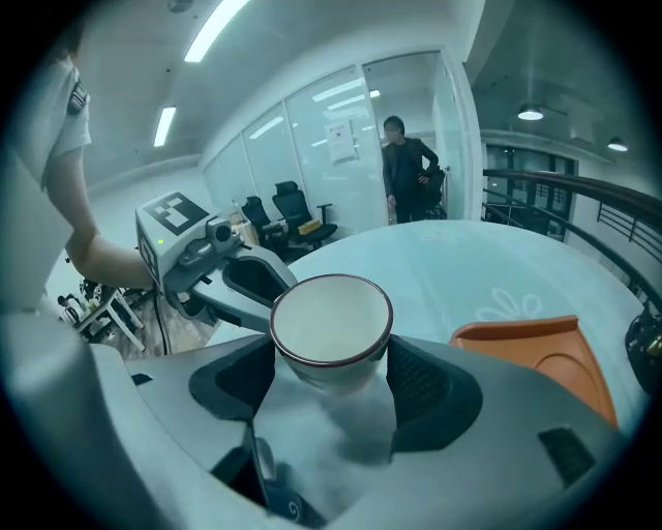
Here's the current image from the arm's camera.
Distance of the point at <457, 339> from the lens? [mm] 97 mm.
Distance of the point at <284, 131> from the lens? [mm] 1737 mm.
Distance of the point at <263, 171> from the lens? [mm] 2219 mm.
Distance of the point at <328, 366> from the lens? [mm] 64 mm.
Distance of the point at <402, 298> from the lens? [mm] 242 mm.
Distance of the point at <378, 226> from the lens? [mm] 1864 mm.
